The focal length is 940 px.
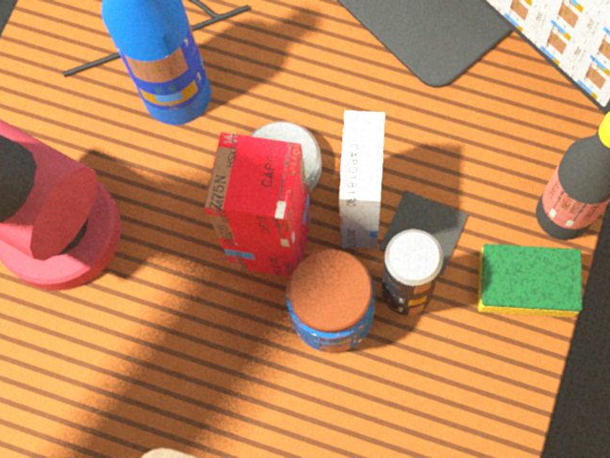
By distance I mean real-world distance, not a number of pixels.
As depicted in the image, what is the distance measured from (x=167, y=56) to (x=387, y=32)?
0.915 ft

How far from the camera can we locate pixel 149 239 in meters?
1.014

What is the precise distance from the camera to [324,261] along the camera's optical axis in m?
0.890

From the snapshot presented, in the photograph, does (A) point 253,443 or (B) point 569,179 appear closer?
(B) point 569,179

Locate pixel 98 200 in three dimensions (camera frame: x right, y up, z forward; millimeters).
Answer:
(-216, 29, 993)

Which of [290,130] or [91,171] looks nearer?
[91,171]

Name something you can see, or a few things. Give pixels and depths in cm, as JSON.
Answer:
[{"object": "bottle", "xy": [587, 177], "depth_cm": 84.5}, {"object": "jar", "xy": [331, 301], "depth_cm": 87.8}, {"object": "box", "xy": [361, 178], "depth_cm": 85.7}]

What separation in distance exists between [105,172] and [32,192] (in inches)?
8.21

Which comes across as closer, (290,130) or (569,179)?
(569,179)

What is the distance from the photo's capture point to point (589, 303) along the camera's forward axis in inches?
73.83

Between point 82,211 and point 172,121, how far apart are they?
18.1cm

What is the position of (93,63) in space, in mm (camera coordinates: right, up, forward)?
(-239, 187, 1075)

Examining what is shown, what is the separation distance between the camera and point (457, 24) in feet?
3.491

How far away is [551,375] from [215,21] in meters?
0.542

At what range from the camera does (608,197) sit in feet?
2.865

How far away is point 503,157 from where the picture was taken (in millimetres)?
1023

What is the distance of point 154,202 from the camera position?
40.43 inches

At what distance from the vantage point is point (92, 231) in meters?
0.983
